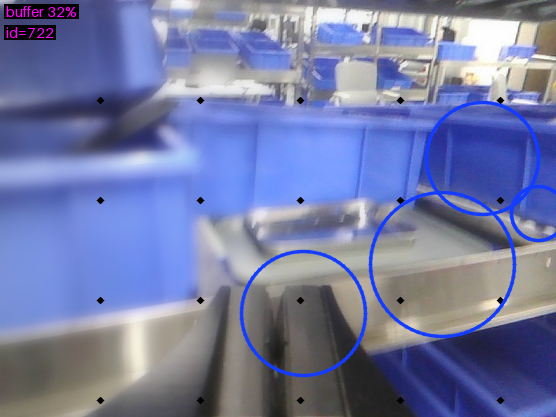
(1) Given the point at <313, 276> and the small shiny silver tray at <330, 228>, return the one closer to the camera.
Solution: the point at <313, 276>
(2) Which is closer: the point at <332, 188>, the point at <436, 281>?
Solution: the point at <436, 281>
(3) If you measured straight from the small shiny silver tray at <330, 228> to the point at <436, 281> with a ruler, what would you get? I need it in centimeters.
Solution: 20cm
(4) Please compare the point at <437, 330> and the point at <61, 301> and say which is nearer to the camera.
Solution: the point at <61, 301>
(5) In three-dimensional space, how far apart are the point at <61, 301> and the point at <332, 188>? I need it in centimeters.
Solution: 50cm
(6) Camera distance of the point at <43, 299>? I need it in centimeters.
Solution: 38cm
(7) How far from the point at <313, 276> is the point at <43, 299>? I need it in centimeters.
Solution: 29cm
